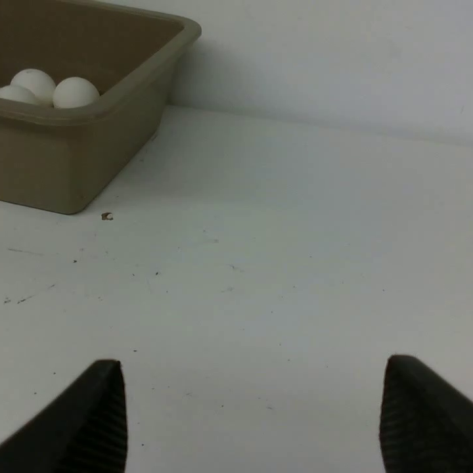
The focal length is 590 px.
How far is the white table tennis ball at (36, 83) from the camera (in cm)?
50.4
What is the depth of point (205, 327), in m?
0.34
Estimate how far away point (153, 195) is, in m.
0.46
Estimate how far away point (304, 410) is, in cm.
30.2
